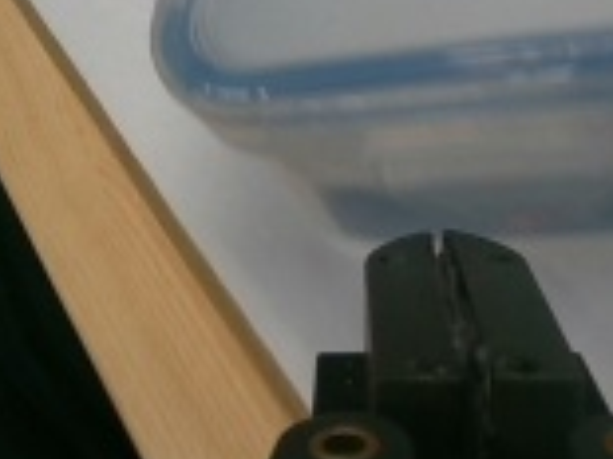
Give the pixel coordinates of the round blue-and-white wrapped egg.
not in frame
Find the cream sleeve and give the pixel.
no cream sleeve in view
